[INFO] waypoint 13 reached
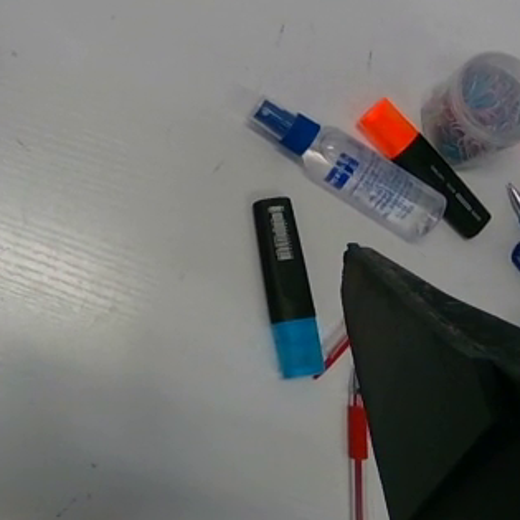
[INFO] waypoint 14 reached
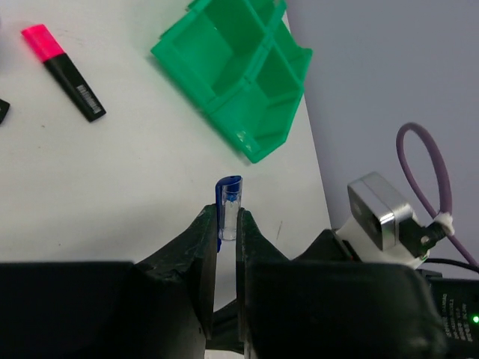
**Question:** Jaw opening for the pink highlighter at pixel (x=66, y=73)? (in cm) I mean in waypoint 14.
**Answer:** 2.5

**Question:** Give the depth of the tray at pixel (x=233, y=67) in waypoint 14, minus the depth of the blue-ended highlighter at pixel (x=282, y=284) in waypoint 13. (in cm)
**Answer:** 11.5

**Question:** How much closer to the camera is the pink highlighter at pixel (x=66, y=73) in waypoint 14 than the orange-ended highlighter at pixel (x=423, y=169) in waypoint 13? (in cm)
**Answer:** 10.2

